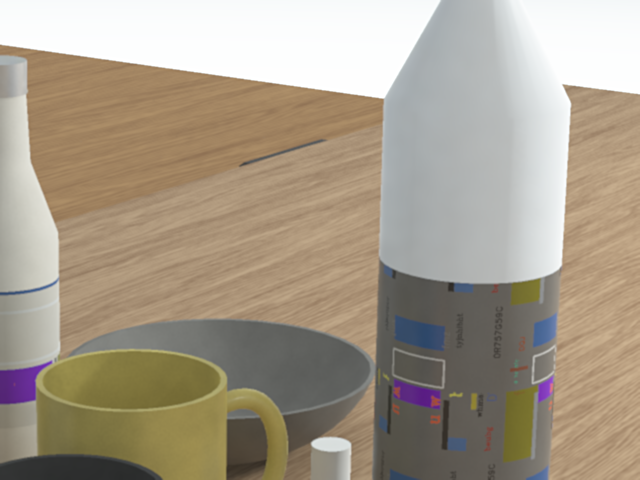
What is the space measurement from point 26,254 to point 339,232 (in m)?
0.609

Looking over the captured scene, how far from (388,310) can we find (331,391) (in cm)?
23.2

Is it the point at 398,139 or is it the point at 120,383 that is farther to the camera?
the point at 120,383

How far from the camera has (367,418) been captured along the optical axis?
1169 millimetres

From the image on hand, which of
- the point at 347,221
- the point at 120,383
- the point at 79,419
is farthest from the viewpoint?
the point at 347,221

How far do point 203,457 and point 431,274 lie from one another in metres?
0.135

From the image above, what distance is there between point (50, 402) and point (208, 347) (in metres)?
0.310

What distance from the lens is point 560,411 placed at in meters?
1.188

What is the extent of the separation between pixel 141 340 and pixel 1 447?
172 mm

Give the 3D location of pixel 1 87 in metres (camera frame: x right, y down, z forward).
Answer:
(-0.163, -0.078, 0.995)

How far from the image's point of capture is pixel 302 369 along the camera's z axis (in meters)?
1.178

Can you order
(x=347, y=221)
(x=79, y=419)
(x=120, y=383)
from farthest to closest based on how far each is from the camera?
1. (x=347, y=221)
2. (x=120, y=383)
3. (x=79, y=419)

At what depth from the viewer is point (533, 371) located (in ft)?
3.021

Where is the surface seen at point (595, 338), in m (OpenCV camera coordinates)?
(0.189, 0.067, 1.332)

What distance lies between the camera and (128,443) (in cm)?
87.9

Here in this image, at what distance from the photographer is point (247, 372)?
46.80 inches

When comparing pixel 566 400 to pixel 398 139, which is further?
pixel 566 400

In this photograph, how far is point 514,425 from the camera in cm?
92.1

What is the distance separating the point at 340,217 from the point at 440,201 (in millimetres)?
750

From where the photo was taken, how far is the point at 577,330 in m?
1.349

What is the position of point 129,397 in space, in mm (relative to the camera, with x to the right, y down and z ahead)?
(-94, 78, 964)

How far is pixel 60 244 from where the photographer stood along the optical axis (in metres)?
1.537

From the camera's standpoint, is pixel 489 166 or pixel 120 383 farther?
pixel 120 383
